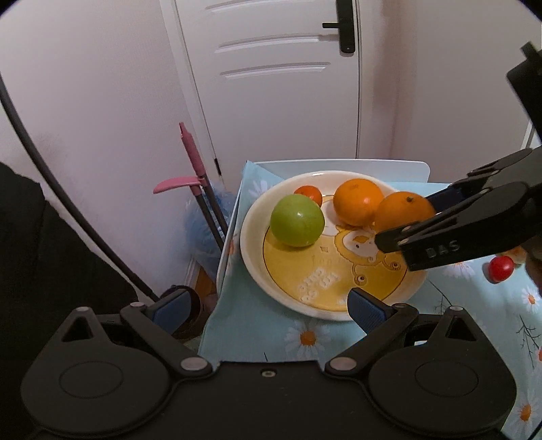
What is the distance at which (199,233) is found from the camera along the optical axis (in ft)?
3.111

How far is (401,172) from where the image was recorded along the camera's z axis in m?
0.328

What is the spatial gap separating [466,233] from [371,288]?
14.5 centimetres

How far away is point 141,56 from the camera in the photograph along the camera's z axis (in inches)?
26.99

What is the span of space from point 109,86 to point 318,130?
0.964 meters

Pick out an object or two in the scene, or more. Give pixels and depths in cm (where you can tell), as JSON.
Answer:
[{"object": "small red tomato", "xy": [501, 268]}, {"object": "pink-handled broom", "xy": [195, 162], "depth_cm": 46.1}, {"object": "white door", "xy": [278, 85], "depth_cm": 101.8}]

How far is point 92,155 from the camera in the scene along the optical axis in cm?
55.3

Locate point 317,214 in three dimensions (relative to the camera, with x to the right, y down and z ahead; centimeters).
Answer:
(5.0, -2.0, 25.4)

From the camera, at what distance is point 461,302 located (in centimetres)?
20.6

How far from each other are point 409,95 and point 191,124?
3.442 ft

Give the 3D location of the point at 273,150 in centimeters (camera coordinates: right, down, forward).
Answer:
(2.5, -44.4, 129.3)

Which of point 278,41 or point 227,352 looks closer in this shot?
point 227,352

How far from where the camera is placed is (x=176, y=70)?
3.127 ft

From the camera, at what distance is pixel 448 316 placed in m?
0.075

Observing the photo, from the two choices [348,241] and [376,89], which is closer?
[348,241]

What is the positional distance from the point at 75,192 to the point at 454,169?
108.5 cm

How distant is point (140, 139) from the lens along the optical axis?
0.777m

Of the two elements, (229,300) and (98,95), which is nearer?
(229,300)
